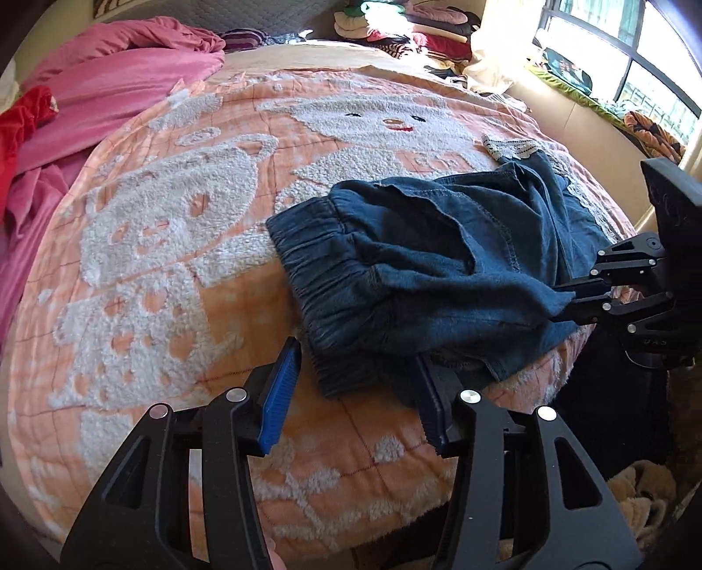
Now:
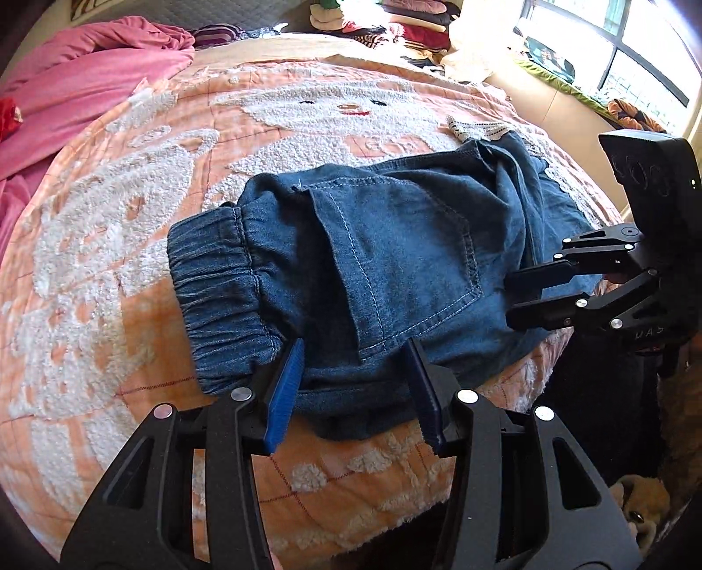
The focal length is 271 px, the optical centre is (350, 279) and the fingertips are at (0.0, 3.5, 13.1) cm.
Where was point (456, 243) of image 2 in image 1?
[501, 248]
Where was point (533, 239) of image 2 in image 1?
[564, 250]
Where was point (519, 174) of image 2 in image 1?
[546, 192]
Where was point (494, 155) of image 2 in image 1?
[526, 175]
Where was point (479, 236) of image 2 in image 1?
[519, 243]
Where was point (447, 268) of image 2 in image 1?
[498, 268]
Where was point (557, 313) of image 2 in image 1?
[588, 313]
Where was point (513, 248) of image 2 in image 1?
[548, 256]
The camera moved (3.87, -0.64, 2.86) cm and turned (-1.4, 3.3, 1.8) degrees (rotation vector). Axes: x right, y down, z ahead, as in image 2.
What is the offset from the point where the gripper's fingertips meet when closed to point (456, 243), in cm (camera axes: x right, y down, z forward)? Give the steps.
Same point in image 1: (501, 248)
Lens distortion: too large to triangulate
Estimated depth ≈ 16.9 cm
Right of the camera ≈ 7.0 cm
Down from the camera ≈ -2.4 cm
Offset = (right, down, depth) − fingertips = (7.0, -2.4, 16.9) − (0.0, 3.5, 13.1) = (7.0, -5.9, 3.8) cm
Is that point where the fingertips would close? no
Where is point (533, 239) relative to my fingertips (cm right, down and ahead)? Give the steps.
Same point in image 1: (564, 250)
Lens distortion: too large to triangulate
Estimated depth ≈ 18.6 cm
Right of the camera ≈ 15.3 cm
Down from the camera ≈ -3.4 cm
Offset = (right, down, depth) − fingertips = (15.3, -3.4, 18.6) − (0.0, 3.5, 13.1) = (15.3, -6.9, 5.5) cm
Is that point where the fingertips would close? no
